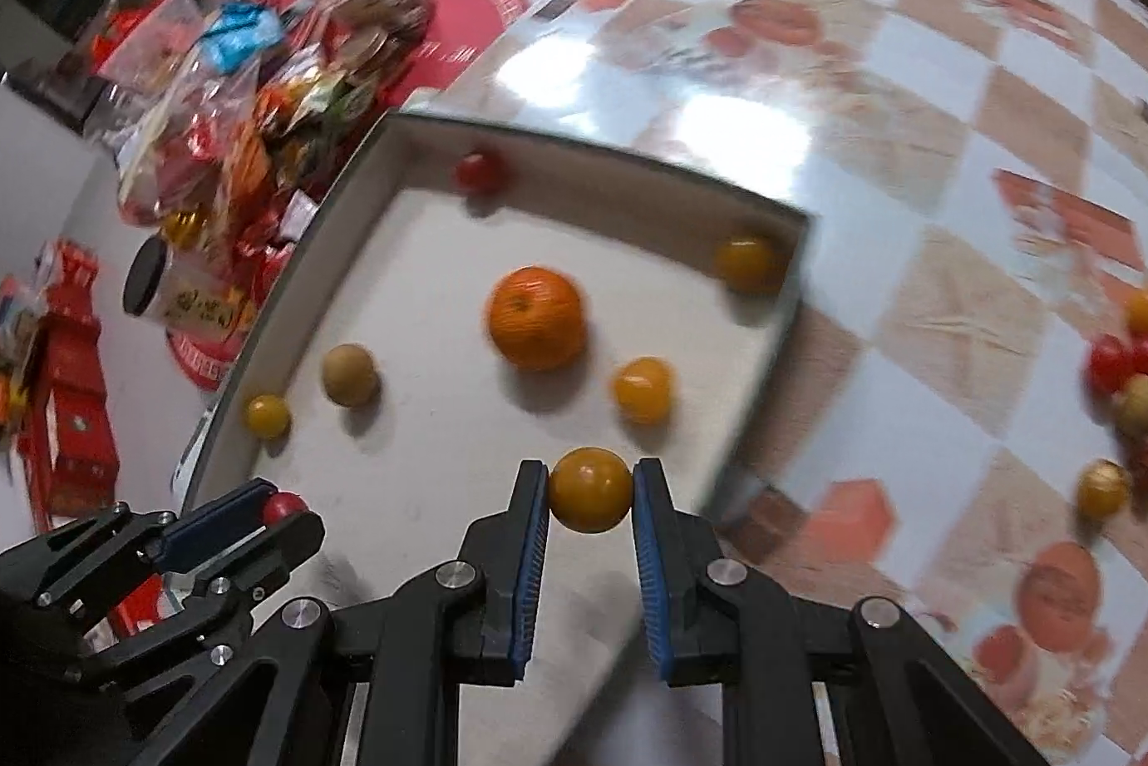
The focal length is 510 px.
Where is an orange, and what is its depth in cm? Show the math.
Position in the image: (537, 311)
Endpoints: (528, 267), (541, 370)
Apparent size = √((541 − 528)² + (370 − 267)²) = 104 px
Physical size ≈ 3.6 cm
Distance = focal length × physical size ÷ apparent size = 510 × 3.6 ÷ 104 = 17.7 cm
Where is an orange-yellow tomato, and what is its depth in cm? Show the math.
Position in the image: (642, 386)
Endpoints: (642, 357), (642, 424)
Apparent size = 424 − 357 = 67 px
Physical size ≈ 2.2 cm
Distance = focal length × physical size ÷ apparent size = 510 × 2.2 ÷ 67 = 16.7 cm
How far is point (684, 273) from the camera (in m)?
0.191
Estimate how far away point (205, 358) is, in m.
0.571
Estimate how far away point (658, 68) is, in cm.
22.7
